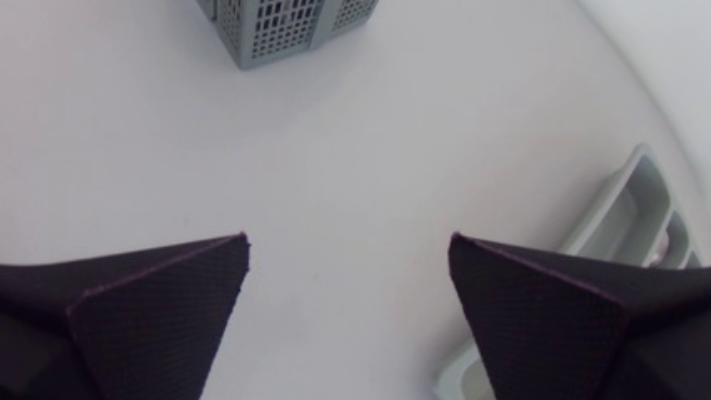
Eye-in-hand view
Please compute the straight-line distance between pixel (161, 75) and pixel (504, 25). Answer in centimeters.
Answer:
39.3
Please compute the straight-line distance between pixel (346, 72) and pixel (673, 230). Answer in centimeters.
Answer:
42.6
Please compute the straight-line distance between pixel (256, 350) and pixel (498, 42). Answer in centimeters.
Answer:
40.1
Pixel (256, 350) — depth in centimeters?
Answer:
23.6
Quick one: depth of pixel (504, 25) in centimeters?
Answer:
41.0
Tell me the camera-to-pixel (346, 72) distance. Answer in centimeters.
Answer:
31.9
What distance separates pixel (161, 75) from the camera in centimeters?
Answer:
26.8
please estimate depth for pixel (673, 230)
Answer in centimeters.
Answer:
34.2
